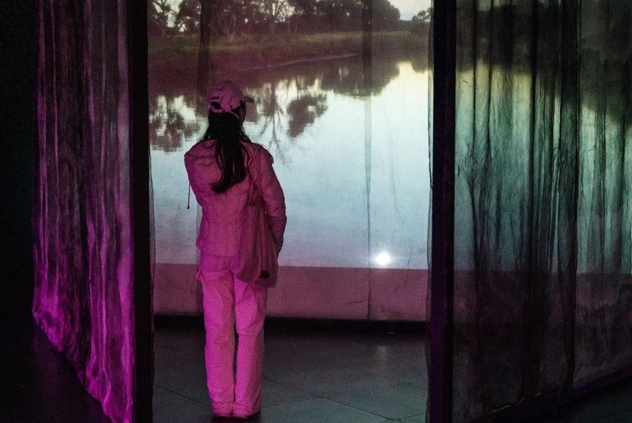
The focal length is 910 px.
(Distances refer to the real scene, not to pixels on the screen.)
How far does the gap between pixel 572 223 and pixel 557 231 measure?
15cm

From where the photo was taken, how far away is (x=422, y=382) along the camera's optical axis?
196 inches

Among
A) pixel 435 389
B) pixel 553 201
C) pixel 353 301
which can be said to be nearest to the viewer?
pixel 435 389

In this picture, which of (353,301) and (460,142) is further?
(353,301)

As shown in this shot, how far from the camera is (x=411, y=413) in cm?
438

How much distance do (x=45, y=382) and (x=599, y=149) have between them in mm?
3228

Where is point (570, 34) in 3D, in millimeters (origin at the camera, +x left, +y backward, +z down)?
(-1227, -4375, -855)

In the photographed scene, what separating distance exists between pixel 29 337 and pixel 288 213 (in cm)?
195

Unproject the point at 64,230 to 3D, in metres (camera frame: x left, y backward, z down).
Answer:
(1.52, -5.56, 0.12)

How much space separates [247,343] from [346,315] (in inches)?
82.7

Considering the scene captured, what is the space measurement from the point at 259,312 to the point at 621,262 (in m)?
2.09

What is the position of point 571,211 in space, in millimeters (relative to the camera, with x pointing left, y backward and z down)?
(-1259, -4484, -2)

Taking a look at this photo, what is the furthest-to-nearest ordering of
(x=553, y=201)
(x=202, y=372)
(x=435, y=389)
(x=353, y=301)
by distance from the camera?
(x=353, y=301), (x=202, y=372), (x=553, y=201), (x=435, y=389)

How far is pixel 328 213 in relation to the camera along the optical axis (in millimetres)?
6191

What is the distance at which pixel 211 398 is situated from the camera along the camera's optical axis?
4396mm

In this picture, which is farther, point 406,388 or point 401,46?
point 401,46

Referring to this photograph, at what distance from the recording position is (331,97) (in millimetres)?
6141

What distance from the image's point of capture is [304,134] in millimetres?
6170

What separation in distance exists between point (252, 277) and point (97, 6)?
1530mm

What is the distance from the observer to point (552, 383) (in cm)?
441

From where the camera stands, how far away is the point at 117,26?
406 centimetres

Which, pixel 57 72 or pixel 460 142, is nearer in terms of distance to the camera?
pixel 460 142

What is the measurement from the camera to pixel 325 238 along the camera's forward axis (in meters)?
6.23
